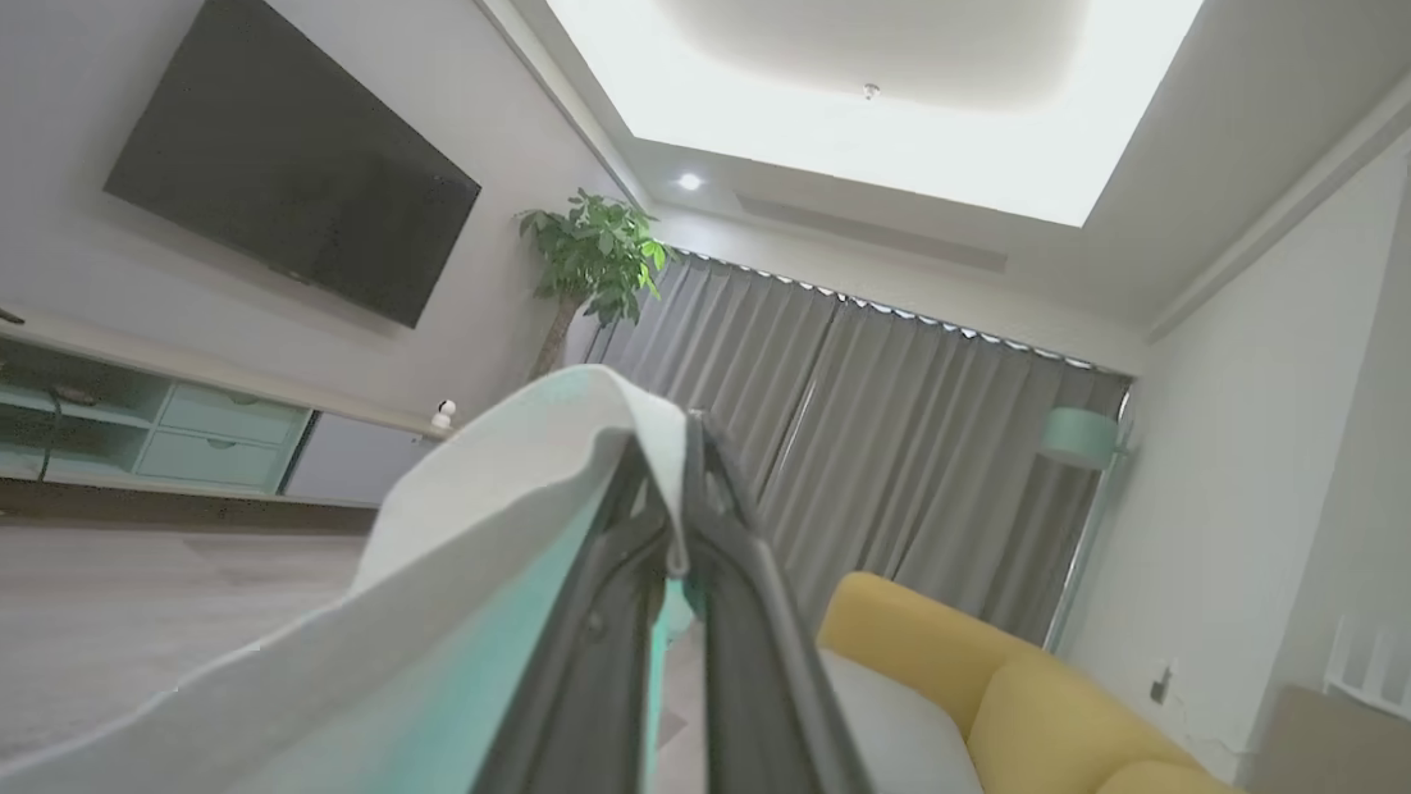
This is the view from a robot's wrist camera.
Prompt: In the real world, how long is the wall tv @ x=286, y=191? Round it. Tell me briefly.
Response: Estimated 4 ft.

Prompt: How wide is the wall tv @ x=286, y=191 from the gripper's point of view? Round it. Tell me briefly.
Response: 2 ft or so.

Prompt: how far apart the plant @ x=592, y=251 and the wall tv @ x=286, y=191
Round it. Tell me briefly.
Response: Roughly 5 ft.

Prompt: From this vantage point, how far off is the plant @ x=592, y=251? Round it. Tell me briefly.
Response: 11 ft, roughly.

